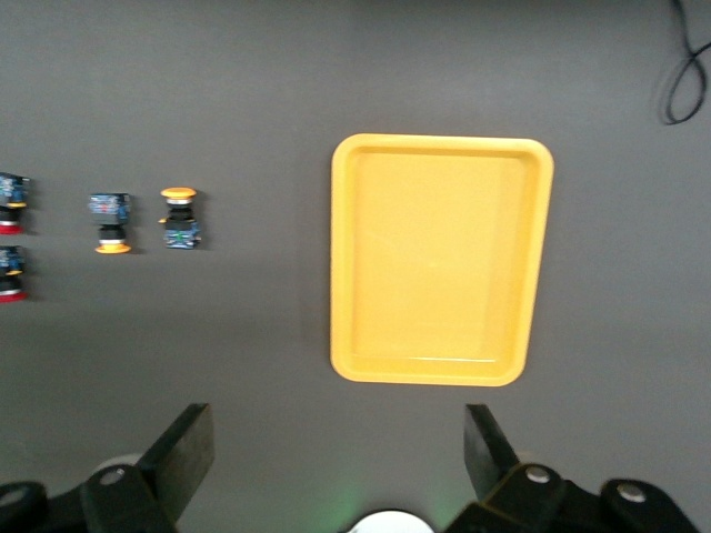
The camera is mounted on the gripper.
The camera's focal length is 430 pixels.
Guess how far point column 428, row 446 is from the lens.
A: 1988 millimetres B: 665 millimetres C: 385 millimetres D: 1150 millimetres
B: 665 millimetres

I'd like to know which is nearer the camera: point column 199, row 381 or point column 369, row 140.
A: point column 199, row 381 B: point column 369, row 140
B: point column 369, row 140

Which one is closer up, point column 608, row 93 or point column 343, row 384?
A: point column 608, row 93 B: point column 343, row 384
A: point column 608, row 93

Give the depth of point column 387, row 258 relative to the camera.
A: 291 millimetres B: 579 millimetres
B: 579 millimetres

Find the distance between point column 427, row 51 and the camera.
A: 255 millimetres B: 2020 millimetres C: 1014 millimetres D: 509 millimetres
D: 509 millimetres

